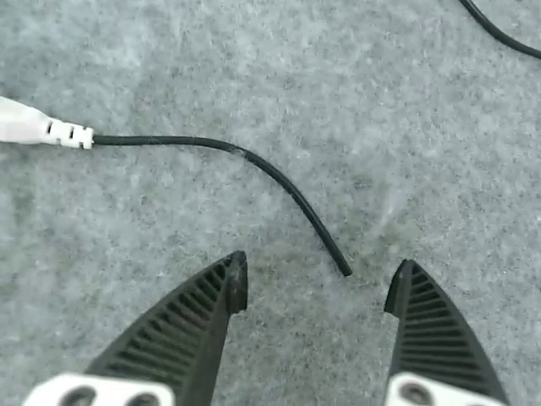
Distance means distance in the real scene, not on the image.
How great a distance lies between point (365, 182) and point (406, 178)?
0.073 ft

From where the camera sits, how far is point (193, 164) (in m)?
0.155

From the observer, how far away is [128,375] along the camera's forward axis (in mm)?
78

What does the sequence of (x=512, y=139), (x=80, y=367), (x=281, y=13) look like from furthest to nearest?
(x=512, y=139), (x=281, y=13), (x=80, y=367)

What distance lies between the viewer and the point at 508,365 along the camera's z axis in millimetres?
179

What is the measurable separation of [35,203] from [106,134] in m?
0.036

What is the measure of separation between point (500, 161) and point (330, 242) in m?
0.111

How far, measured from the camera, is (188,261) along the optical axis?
147 millimetres

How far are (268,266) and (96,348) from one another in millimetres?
68

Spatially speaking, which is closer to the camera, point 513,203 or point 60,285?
point 60,285

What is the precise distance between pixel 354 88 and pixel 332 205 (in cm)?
6.1

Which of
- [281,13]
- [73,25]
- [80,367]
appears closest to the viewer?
[80,367]

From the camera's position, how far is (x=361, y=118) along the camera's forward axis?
18.3 centimetres

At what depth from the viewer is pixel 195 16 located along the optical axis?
16.9 cm

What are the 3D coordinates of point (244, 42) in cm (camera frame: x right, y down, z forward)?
(-1.6, -7.3, 17.4)

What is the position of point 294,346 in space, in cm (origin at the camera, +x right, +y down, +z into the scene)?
(0.6, 5.7, 15.2)

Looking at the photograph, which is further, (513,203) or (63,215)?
(513,203)

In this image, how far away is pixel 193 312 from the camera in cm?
9.8

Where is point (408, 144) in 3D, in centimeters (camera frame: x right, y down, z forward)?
(6.4, -2.9, 18.8)

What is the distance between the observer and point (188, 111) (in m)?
0.160

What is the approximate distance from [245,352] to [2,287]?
0.286 ft

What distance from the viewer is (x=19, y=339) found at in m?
0.126

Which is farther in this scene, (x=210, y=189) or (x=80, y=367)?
(x=210, y=189)
